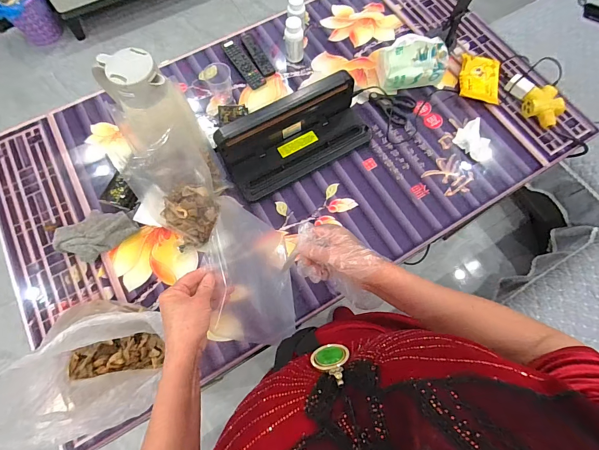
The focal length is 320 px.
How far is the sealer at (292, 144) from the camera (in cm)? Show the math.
Edge pixels: (219, 156), (354, 91)
Actual size across the line of sight ≈ 35.6 cm
Apparent size = √((354 - 219)² + (156 - 91)²) = 150 px
Distance = focal length · actual size / apparent size = 320 · 35.6 / 150 = 75.9 cm
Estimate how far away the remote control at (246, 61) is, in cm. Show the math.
Edge pixels: (227, 41), (259, 87)
Actual size across the line of sight ≈ 15.5 cm
Apparent size = √((259 - 227)² + (87 - 41)²) = 56 px
Distance = focal length · actual size / apparent size = 320 · 15.5 / 56 = 88.6 cm
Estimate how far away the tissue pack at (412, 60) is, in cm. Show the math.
Edge pixels: (376, 62), (447, 63)
Actual size across the line of sight ≈ 18.3 cm
Apparent size = √((447 - 376)² + (63 - 62)²) = 71 px
Distance = focal length · actual size / apparent size = 320 · 18.3 / 71 = 82.5 cm
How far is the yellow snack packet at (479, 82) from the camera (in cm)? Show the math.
Edge pixels: (479, 56), (479, 101)
Actual size across the line of sight ≈ 11.9 cm
Apparent size = 101 - 56 = 45 px
Distance = focal length · actual size / apparent size = 320 · 11.9 / 45 = 84.6 cm
